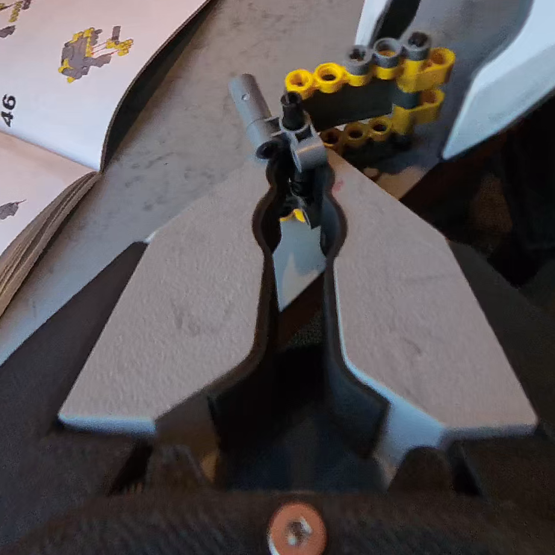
> The spot at (165, 143) vs the spot at (403, 15), which is nearer the lens?
spot at (403, 15)
> Would you say the spot at (339, 363) or the spot at (232, 75) is farther from the camera?
spot at (232, 75)
> Could you work out the distance between the spot at (165, 143) and the spot at (339, 363)? Measure in centimetres. Digits only.
13.6
> Quick check: how far is the spot at (409, 265) from the spot at (403, 15)? Measure in centimetres. Digits only.
9.0
> How far into the scene is the spot at (135, 418), counting from the camera? Measure in centimetres. Digits only.
7.0
> I need to know if the spot at (32, 24) is closer than 10 cm to the camera. Answer yes or no.
no
